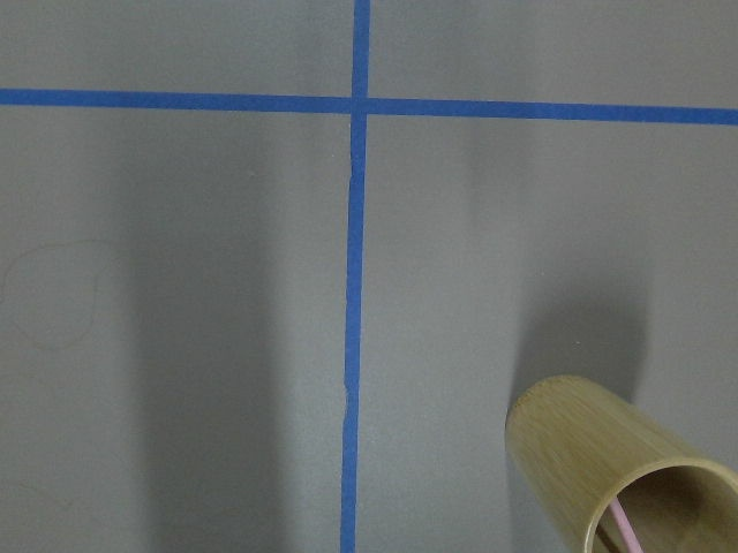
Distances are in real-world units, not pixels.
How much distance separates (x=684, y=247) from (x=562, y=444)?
16.4cm

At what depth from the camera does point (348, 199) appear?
13.42 inches

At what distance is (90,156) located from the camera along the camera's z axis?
33.5cm

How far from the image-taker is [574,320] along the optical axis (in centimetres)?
35.1

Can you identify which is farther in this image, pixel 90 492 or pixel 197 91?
pixel 90 492

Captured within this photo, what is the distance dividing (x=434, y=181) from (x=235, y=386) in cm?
18.7

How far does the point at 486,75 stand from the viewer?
33.4 centimetres

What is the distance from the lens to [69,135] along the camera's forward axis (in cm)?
33.4

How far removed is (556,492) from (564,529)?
0.018m

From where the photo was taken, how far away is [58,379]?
35.1 centimetres

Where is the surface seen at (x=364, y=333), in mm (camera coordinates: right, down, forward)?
(-4, 39, 350)

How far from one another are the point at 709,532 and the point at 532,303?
0.153 m

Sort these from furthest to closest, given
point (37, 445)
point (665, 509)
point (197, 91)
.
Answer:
point (37, 445), point (197, 91), point (665, 509)

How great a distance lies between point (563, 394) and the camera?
323mm

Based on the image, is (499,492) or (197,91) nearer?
(197,91)

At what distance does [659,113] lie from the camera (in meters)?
0.338

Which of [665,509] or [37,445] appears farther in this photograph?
[37,445]

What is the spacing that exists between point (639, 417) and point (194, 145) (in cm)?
30.2

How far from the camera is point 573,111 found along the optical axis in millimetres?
337

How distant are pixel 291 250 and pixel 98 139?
0.138 m

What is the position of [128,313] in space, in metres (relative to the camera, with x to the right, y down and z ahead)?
(-0.157, 0.025, 0.347)

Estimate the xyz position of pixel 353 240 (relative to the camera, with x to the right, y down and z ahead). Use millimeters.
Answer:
(-11, -22, 344)

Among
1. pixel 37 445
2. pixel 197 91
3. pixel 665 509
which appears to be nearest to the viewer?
pixel 665 509
